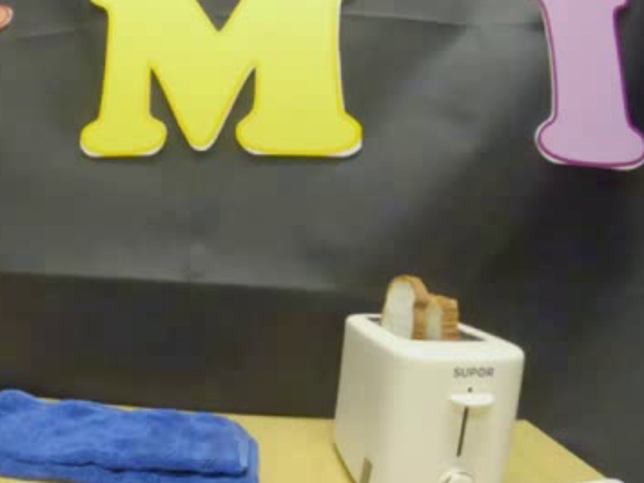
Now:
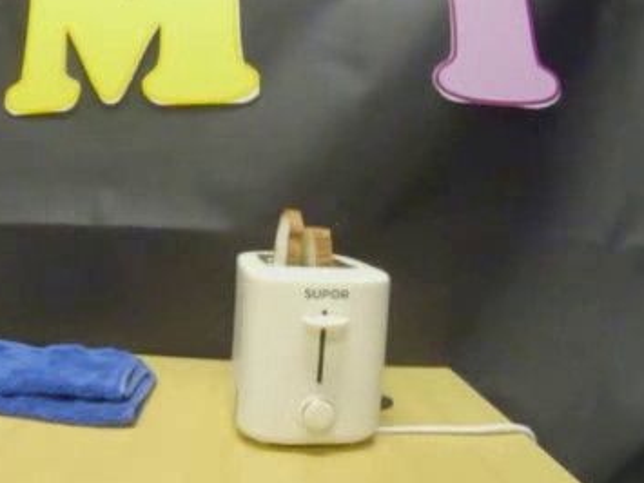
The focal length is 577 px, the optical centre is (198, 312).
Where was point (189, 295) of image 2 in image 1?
[284, 355]
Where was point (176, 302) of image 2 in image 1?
[270, 361]
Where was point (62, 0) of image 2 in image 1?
[144, 33]
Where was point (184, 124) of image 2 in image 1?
[278, 175]
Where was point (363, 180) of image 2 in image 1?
[463, 240]
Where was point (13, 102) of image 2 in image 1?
[90, 142]
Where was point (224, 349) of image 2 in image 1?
[321, 410]
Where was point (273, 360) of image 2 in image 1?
[410, 435]
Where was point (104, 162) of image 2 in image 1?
[192, 212]
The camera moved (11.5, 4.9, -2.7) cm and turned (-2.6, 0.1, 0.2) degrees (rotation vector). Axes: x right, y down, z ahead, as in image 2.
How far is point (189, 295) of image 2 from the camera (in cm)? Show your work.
Same point in image 1: (284, 355)
Lens distortion: small
Without the rotation = (284, 355) rotated by (2.6, -0.1, -0.2) degrees = (283, 328)
Disparity in x = 283 − 189 = 94 px
Pixels from centre = 283 − 198 = 85 px
Depth = (focal length × move right − pixels from centre × move ahead) ÷ disparity = (577 × 11.5 − 85 × (-2.7)) ÷ 94 = (6635.5 − (-229.5)) ÷ 94 = 6865 ÷ 94 = 73.0 cm
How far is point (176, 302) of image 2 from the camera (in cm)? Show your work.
Same point in image 1: (270, 361)
Lens distortion: too large to triangulate
Estimated depth ≈ 73.1 cm
